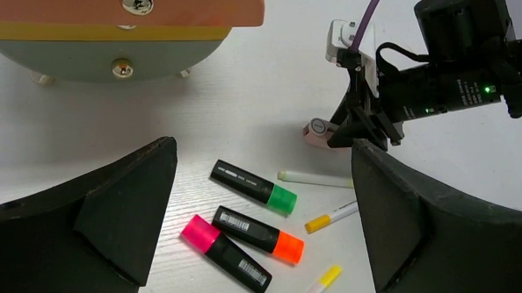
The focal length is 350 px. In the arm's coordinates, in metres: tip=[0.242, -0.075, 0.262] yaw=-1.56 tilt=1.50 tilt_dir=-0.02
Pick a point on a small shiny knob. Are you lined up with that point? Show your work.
Small shiny knob: pixel (137, 0)
Going straight down, the gripper lands at: (173, 258)
Error right in the picture ~ -0.074 m
Error up in the picture ~ 0.110 m
Picture right, in the arm's axes = (cos(yaw), sin(yaw)) = (cos(-1.56), sin(-1.56)) = (0.011, -1.000)
Picture up, in the arm's axes = (-sin(yaw), cos(yaw)) = (1.000, 0.011)
Move = error right * picture right + error up * picture up = -0.074 * (0.011, -1.000) + 0.110 * (1.000, 0.011) = (0.109, 0.075) m
New position = tip + move = (0.242, -0.075) + (0.109, 0.075) = (0.351, 0.000) m
Distance to move = sqrt(0.109**2 + 0.075**2) = 0.132 m
Lined up (within 0.02 m)? 0.132 >= 0.02, so no
